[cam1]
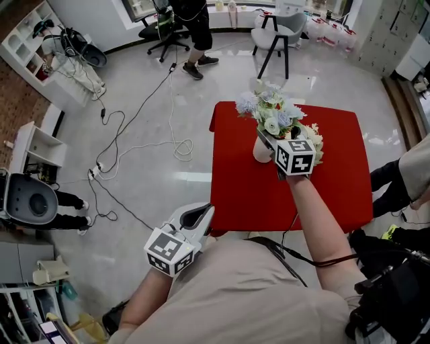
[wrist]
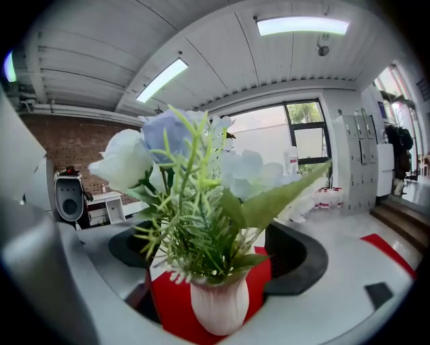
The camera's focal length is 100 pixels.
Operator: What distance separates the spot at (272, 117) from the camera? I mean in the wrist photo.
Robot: It's roughly 2.23 m from the lens.
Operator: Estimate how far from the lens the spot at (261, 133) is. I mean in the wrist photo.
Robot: It's roughly 2.41 m from the lens.
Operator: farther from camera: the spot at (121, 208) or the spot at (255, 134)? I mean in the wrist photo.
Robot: The more distant is the spot at (255, 134).
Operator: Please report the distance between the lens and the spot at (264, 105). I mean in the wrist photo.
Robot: Depth: 2.21 m.
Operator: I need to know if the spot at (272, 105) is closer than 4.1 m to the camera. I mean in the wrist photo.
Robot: yep
